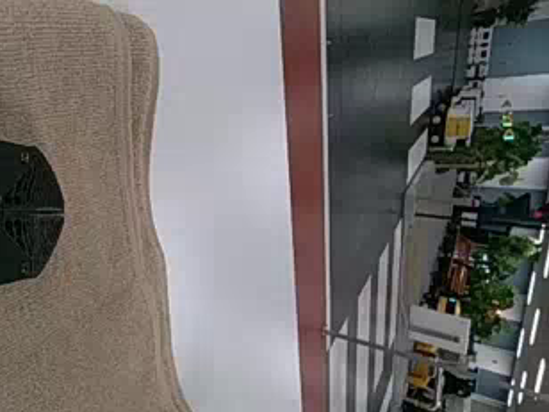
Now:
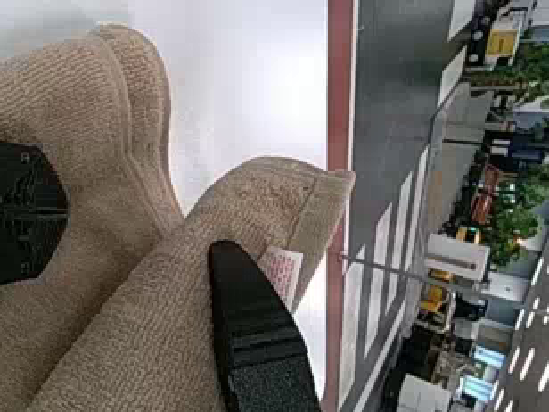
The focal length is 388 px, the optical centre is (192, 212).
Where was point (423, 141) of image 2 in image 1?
[396, 215]
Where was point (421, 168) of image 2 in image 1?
[397, 240]
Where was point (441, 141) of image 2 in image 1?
[413, 215]
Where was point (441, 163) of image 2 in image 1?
[415, 235]
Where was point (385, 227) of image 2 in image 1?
[367, 300]
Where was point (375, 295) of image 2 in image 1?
[361, 373]
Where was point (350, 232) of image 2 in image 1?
[331, 306]
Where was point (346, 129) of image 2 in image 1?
[322, 206]
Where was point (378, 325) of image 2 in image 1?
[367, 403]
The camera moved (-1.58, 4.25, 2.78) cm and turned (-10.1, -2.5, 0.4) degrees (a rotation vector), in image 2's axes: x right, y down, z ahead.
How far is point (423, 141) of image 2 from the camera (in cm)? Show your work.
Match in image 1: (396, 215)
Lens distortion: small
Without the rotation = (396, 215) rotated by (10.1, 2.5, -0.4) degrees = (421, 144)
Shift in y = 144 - 141 = 3 px, too small to triangulate
Estimated depth ≈ 504.2 cm
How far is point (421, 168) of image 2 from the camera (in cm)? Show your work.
Match in image 1: (397, 240)
Lens distortion: small
Without the rotation = (397, 240) rotated by (10.1, 2.5, -0.4) degrees = (420, 170)
Shift in y = 170 - 168 = 2 px, too small to triangulate
Estimated depth ≈ 534.2 cm
